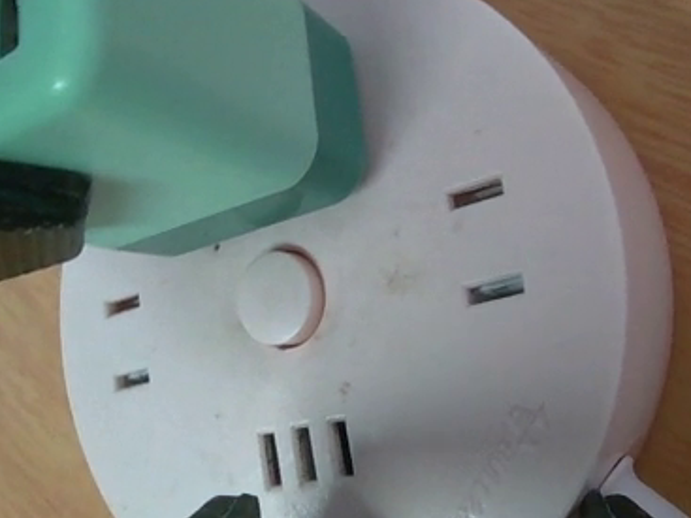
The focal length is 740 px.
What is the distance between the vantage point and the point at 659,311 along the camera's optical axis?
0.097m

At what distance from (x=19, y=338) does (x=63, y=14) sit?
14.4cm

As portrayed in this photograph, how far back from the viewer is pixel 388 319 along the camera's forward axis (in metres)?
0.098

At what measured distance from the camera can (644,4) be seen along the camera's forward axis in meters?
0.111

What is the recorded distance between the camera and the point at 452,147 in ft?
0.312

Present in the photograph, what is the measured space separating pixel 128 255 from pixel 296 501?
0.166 ft

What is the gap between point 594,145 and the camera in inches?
3.40

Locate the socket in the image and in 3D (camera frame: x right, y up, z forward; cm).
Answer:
(441,355), at (1.2, -1.2, 9.3)

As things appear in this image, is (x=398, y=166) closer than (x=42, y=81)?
No

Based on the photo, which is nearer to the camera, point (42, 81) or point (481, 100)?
point (42, 81)

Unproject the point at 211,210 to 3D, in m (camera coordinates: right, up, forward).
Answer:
(-0.016, 0.006, 0.095)

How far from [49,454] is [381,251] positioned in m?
0.122

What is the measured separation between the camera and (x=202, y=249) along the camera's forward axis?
0.385 feet

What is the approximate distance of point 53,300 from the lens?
18.6 centimetres

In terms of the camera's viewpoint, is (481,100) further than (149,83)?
Yes

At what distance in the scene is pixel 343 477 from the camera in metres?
0.100

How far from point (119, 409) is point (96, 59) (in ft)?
0.239

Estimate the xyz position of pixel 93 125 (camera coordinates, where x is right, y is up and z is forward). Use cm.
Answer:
(-2.3, 1.2, 7.1)
